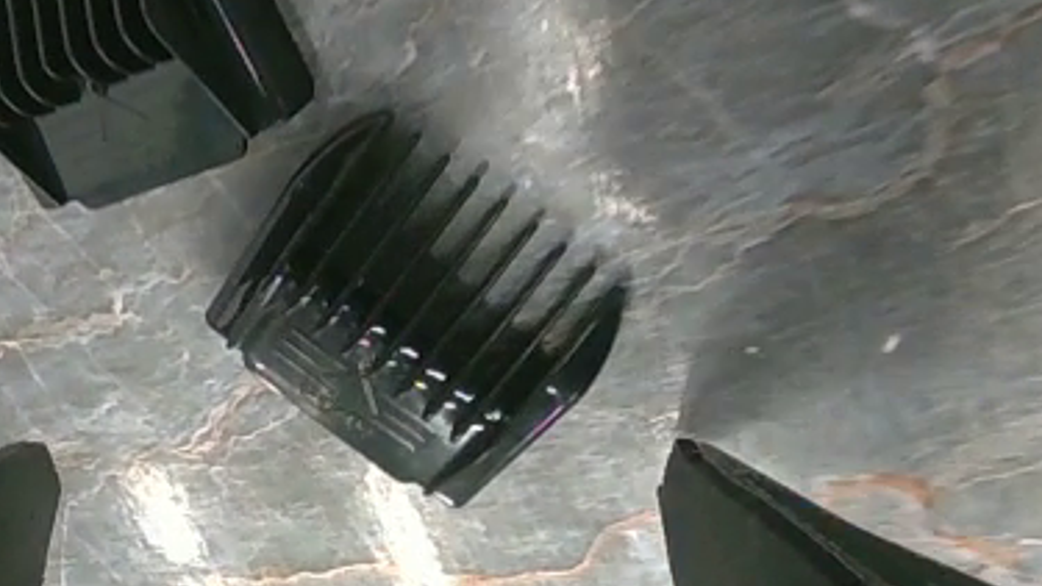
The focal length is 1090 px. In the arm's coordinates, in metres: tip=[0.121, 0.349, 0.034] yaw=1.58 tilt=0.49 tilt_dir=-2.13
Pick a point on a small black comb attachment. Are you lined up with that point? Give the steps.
Small black comb attachment: at (407, 309)
Spot straight below the gripper: (390, 415)
Error right in the picture ≈ 0.001 m
Error up in the picture ≈ 0.016 m
Picture right, in the arm's axes = (cos(yaw), sin(yaw)) = (cos(1.58), sin(1.58)) = (-0.009, 1.000)
Picture up, in the arm's axes = (-sin(yaw), cos(yaw)) = (-1.000, -0.009)
Move = error right * picture right + error up * picture up = 0.001 * (-0.009, 1.000) + 0.016 * (-1.000, -0.009) = (-0.016, 0.001) m
Goal = tip + move = (0.121, 0.349) + (-0.016, 0.001) = (0.105, 0.350) m
Distance to move = sqrt((-0.016)^2 + 0.001^2) = 0.016 m
Lined up (within 0.02 m)? 0.016 < 0.02, so yes
